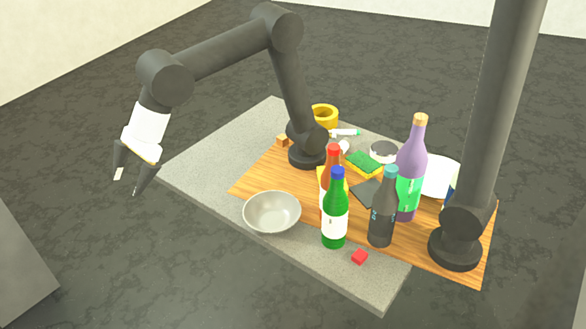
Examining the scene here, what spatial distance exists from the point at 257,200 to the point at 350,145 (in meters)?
0.383

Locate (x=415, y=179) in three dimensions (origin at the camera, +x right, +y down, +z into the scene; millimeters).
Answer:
(290, 36, 928)

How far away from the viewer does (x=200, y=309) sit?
1.620 metres

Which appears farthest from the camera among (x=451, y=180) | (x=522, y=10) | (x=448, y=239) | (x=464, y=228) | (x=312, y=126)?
(x=312, y=126)

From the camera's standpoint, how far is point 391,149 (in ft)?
3.965

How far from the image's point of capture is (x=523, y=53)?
60.8 centimetres

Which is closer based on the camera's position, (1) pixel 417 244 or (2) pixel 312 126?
(1) pixel 417 244

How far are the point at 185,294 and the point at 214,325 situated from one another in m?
0.203

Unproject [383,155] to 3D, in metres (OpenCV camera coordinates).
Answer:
(0.275, -0.029, 1.190)

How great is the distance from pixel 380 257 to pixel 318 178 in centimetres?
29.8

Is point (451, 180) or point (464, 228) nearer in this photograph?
point (464, 228)

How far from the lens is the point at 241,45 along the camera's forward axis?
0.856 m

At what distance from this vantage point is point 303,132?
1124 mm

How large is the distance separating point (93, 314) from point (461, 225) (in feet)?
4.898

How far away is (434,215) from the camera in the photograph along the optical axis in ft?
3.403

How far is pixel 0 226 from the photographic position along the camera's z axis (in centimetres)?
141.8

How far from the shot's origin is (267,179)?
1.167m

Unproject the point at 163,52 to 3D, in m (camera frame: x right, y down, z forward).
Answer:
(-0.273, -0.236, 0.826)

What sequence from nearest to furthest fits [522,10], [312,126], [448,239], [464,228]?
[522,10], [464,228], [448,239], [312,126]

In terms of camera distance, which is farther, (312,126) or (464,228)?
(312,126)

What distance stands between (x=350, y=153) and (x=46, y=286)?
1406 mm

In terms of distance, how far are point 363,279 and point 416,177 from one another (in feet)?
0.879

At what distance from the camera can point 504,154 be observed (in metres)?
2.367
